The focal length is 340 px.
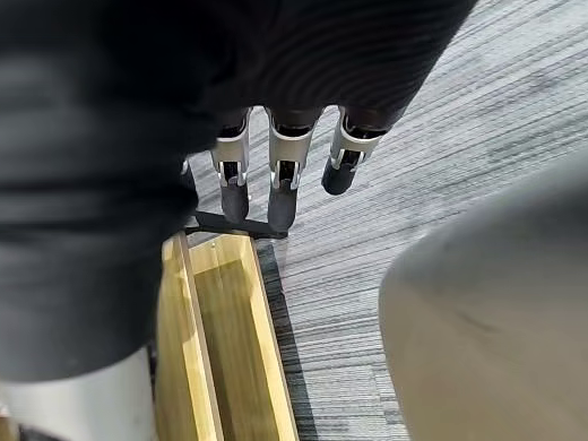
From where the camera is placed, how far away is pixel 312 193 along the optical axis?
2.161ft

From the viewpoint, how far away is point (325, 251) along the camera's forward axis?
63.6 centimetres

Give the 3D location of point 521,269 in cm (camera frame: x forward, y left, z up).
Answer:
(10.5, -6.6, -1.5)

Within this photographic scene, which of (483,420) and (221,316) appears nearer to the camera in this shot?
(483,420)

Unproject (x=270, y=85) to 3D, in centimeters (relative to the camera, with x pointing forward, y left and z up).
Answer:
(7.6, 0.5, 3.0)

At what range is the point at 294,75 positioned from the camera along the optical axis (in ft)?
0.244

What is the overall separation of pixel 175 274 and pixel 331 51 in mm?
456

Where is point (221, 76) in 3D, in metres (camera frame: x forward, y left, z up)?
(0.059, 0.013, 0.025)

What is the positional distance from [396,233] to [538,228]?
0.481 meters

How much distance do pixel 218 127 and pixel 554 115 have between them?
56.9cm

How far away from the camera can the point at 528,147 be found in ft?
1.648

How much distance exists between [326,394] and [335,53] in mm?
645

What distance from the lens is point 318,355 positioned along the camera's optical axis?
24.58 inches

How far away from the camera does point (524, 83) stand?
51.2cm

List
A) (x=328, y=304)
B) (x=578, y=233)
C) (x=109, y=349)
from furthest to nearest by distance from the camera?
(x=328, y=304)
(x=578, y=233)
(x=109, y=349)

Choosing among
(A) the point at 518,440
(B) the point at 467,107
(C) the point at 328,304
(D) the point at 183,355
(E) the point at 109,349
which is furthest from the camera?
(C) the point at 328,304

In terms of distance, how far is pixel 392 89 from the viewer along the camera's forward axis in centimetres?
8.6

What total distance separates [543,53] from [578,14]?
2.33 inches

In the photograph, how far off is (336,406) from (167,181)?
0.646m

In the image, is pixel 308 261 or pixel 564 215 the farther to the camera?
pixel 308 261

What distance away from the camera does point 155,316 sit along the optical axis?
69 millimetres

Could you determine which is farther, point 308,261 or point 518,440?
point 308,261

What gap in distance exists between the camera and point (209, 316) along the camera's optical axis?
606 millimetres
